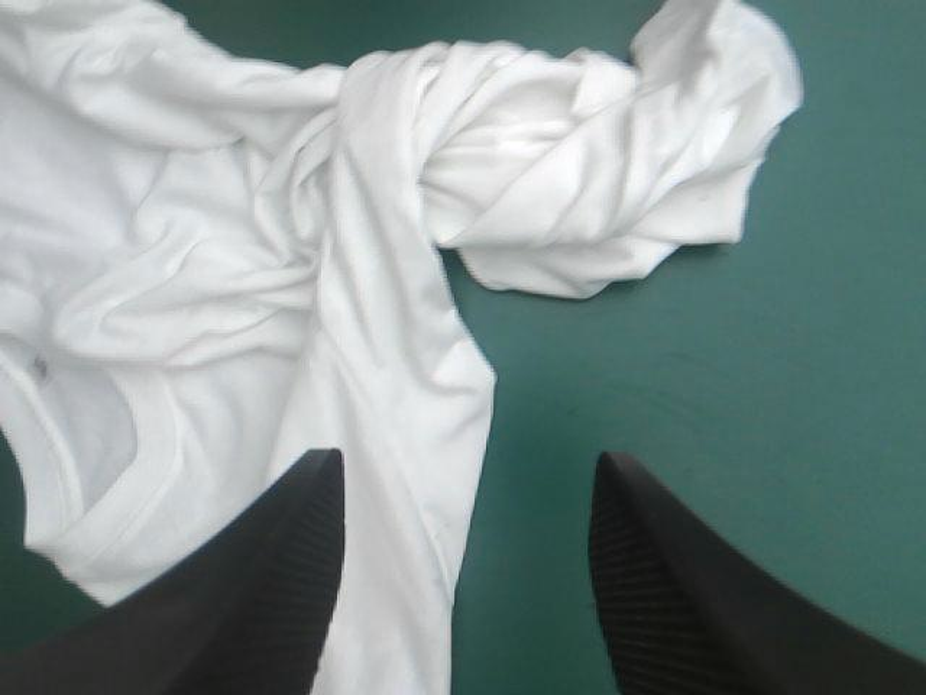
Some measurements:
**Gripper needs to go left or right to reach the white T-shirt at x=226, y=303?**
Left.

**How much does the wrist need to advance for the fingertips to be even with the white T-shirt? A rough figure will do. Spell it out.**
Sixteen centimetres.

